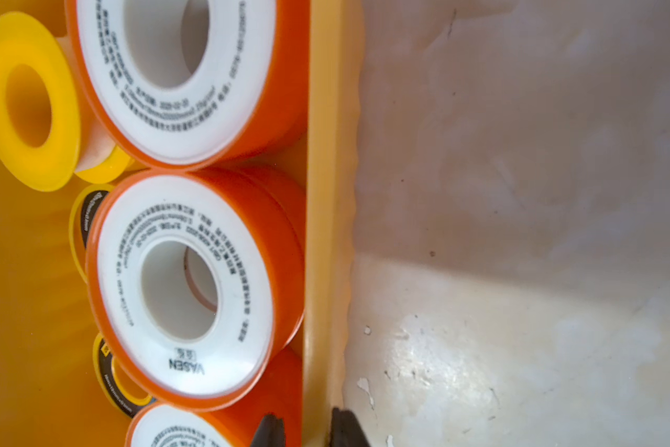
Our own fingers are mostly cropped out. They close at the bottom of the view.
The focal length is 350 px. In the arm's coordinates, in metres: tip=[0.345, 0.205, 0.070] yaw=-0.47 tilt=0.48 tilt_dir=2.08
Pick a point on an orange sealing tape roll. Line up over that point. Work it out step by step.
Orange sealing tape roll: pixel (194, 244)
Spot straight below the gripper: (310, 436)
Gap right in the image: about -0.041 m
Gap up in the image: about 0.044 m
Image right, in the arm's axes = (cos(yaw), sin(yaw)) = (cos(-0.47), sin(-0.47)) = (0.892, -0.453)
Image up, in the arm's axes = (-sin(yaw), cos(yaw)) = (0.453, 0.892)
Move = gap right * image right + gap up * image up = -0.041 * (0.892, -0.453) + 0.044 * (0.453, 0.892) = (-0.017, 0.058) m
Target = tip + move = (0.345, 0.205) + (-0.017, 0.058) = (0.328, 0.263) m
Distance to move = sqrt((-0.017)^2 + 0.058^2) = 0.060 m
Lined up before moving (within 0.02 m)? 0.060 >= 0.02, so no
